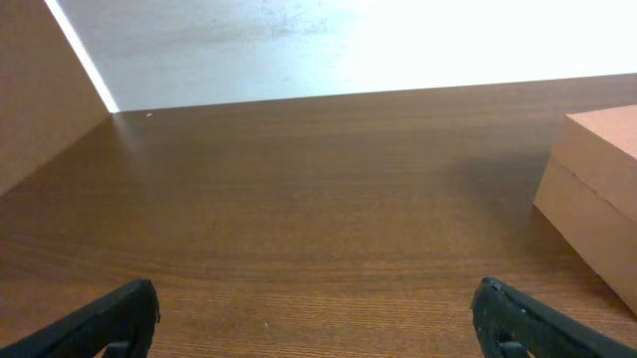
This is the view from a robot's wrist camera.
- For the next grasp on the box at (587,192), shift left or shift right?
Options: left | right
- right
- How far forward of the tool tip is the box at (587,192), along the tool axis?
Options: 10.7 cm | 15.0 cm
- 15.0 cm
